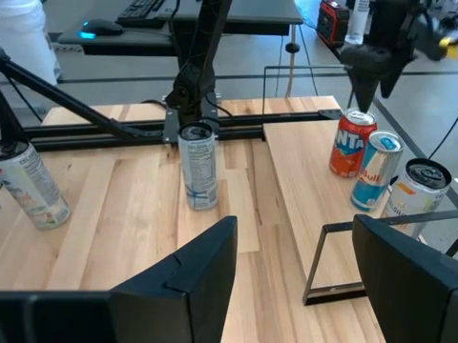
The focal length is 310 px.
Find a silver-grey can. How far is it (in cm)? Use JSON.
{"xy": [11, 156], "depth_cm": 42.3}
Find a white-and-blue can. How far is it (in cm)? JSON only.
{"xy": [385, 143], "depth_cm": 45.4}
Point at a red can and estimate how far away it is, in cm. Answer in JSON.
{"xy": [358, 124], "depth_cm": 51.2}
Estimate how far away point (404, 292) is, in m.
0.073
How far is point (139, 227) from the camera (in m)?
0.536
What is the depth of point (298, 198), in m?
0.545
